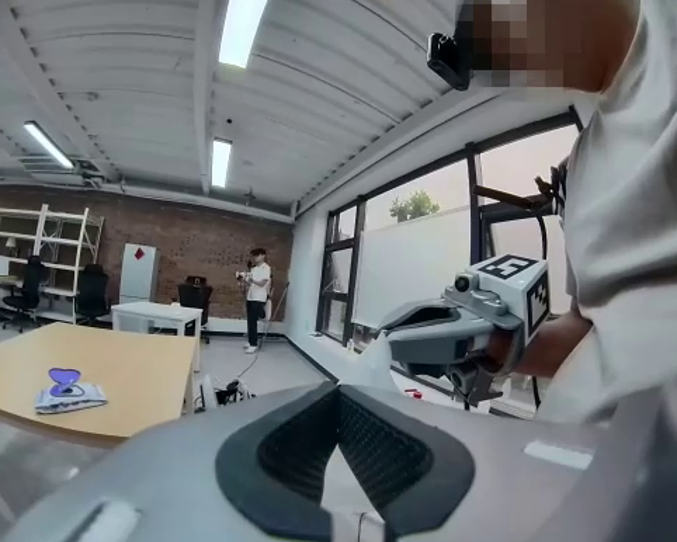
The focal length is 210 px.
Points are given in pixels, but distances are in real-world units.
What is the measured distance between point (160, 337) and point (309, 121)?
2.410 metres

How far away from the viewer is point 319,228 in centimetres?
386.4

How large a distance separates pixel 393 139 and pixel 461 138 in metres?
0.675

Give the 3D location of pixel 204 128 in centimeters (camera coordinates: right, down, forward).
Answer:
(-143.8, -157.0, 184.1)

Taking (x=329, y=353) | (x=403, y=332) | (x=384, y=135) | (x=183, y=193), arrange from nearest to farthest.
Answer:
(x=403, y=332)
(x=384, y=135)
(x=329, y=353)
(x=183, y=193)

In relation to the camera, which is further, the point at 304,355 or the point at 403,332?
the point at 304,355

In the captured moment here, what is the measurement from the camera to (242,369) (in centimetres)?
254.5

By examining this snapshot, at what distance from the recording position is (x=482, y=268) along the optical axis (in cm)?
21.7

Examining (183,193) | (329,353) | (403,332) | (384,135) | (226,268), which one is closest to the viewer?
(403,332)

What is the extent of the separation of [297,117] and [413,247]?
1.888 m

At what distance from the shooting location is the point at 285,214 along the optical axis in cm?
468.4

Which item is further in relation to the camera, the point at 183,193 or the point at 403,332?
the point at 183,193

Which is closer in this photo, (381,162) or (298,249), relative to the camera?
(381,162)

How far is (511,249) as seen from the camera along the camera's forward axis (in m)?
1.430

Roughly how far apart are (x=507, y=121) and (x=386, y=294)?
211.0 centimetres

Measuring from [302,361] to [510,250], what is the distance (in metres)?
3.116

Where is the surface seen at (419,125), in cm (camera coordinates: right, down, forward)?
(75.1, -136.4, 171.3)

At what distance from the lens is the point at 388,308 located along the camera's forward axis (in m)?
2.442

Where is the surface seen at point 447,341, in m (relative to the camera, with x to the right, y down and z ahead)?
(0.091, 0.058, 0.159)

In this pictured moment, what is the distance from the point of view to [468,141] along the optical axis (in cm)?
164.1

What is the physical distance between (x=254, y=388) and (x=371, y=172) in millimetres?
2953

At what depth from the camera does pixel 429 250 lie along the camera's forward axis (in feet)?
6.734

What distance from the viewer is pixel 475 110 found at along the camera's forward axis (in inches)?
52.82
